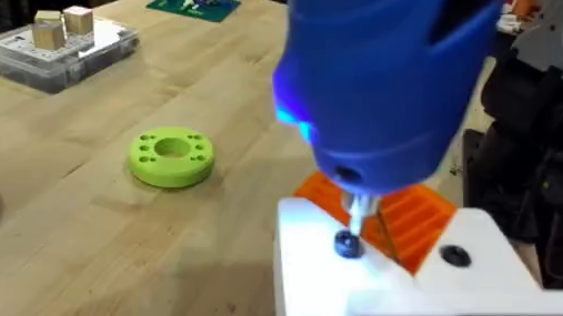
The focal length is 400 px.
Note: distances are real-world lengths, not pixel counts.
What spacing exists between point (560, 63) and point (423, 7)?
1.209ft

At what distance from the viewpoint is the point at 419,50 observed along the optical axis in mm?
92

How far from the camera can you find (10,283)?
0.29 m

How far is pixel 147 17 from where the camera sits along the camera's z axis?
2.507 ft

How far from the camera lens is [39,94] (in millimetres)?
493

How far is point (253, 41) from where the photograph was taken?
75.0 cm

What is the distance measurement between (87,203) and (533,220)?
44.1 centimetres

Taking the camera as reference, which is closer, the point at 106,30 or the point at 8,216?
the point at 8,216

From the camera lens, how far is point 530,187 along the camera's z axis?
0.44m

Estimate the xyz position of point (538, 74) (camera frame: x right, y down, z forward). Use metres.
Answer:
(0.250, -0.082, 0.406)

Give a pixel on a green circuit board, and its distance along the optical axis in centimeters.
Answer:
[194,2], 86.3 centimeters

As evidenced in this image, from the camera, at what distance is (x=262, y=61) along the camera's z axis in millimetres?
686

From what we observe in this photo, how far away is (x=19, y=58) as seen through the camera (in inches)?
19.73

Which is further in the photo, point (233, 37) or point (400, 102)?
point (233, 37)

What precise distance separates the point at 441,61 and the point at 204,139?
0.36 metres

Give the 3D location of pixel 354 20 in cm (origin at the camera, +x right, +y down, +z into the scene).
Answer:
(1.7, -3.1, 9.2)

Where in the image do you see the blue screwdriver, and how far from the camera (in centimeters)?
(385, 53), 9.3 centimeters

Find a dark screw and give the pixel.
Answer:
[349,244]

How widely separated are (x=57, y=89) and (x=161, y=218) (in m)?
0.27

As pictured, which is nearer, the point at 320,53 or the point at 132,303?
the point at 320,53
